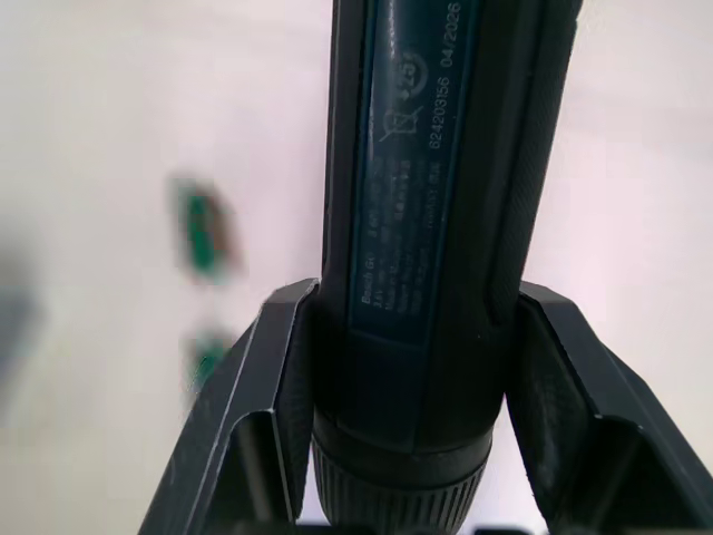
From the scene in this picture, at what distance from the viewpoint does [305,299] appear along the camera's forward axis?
8.1cm

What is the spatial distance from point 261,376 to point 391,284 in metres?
0.023

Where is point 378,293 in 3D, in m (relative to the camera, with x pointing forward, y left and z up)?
(0.068, -0.004, -0.005)

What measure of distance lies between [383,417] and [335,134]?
0.048 metres

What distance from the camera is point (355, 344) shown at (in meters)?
0.073

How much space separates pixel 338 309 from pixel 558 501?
0.149 ft

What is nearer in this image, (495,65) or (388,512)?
(495,65)

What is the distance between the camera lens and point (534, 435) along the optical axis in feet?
0.238

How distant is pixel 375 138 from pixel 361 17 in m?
0.017

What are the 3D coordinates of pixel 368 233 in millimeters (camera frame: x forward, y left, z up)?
(67, -2, 4)

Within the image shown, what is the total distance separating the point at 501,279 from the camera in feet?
0.222

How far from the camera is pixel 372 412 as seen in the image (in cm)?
7.6

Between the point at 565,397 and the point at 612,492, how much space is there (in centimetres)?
1.4

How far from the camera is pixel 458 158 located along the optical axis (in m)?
0.060

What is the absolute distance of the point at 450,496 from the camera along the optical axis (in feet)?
0.272

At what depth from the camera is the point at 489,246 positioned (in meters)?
0.065

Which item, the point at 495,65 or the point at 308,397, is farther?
the point at 308,397

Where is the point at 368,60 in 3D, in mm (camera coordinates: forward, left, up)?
(62, -2, 28)

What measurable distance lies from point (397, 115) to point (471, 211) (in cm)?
1.7

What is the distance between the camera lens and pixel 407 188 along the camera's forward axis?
0.063 meters
